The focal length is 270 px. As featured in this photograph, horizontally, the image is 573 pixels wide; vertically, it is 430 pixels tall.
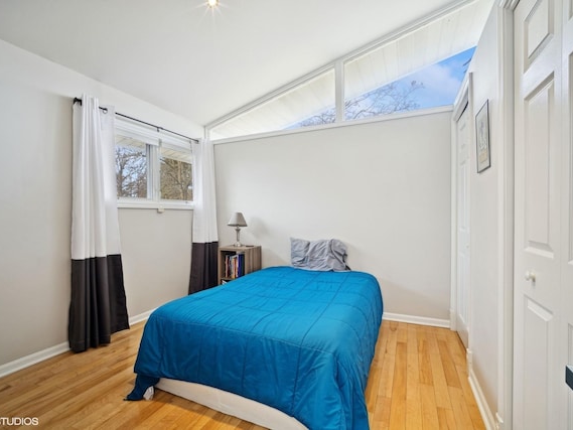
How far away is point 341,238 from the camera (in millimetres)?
3264

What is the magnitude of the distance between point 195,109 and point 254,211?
1.53 meters

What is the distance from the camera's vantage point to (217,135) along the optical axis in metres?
4.03

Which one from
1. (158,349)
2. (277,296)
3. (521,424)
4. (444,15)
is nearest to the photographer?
(521,424)

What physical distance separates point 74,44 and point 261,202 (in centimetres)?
240

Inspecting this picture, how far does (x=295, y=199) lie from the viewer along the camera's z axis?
350cm

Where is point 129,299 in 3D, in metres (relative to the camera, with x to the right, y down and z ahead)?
(-1.68, 0.90, 2.85)

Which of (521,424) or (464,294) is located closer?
(521,424)

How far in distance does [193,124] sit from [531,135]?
360 cm

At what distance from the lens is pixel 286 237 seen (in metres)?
3.57

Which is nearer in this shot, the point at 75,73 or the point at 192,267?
the point at 75,73

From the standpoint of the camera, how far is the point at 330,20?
2.65m

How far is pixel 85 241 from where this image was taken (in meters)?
2.32

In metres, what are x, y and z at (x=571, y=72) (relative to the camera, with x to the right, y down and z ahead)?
(0.84, -0.42, 0.83)

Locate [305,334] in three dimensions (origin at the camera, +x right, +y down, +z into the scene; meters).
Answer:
(0.10, 0.63, 1.44)

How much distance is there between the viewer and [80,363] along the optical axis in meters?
2.13

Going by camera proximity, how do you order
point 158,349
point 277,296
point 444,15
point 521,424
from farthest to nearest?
point 444,15 > point 277,296 > point 158,349 > point 521,424

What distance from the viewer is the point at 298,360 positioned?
1363mm

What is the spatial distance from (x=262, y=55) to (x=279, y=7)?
0.57 meters

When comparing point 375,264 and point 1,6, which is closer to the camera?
point 1,6

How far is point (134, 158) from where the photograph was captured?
307cm

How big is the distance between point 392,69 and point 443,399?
3.25 meters

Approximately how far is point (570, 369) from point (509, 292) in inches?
33.7
